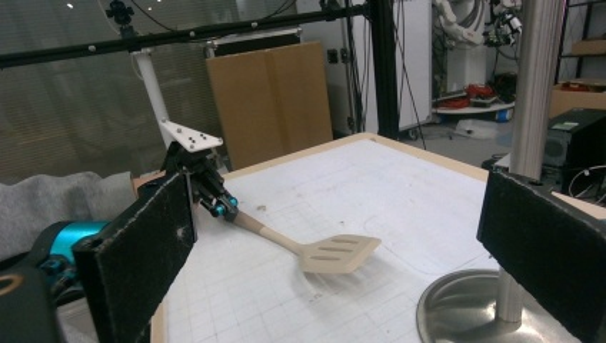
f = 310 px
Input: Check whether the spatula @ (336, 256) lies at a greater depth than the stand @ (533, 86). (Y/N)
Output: Y.
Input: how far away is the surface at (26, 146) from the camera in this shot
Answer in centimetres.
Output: 231.4 cm.
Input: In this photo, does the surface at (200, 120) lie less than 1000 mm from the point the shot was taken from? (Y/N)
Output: N.
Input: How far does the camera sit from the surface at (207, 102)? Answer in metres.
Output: The camera is 2.572 m from the surface at (207, 102).
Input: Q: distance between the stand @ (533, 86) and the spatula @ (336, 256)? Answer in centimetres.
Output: Somewhere around 24.9 cm.
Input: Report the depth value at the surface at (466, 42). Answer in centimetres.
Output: Roughly 286.0 cm from the viewpoint.
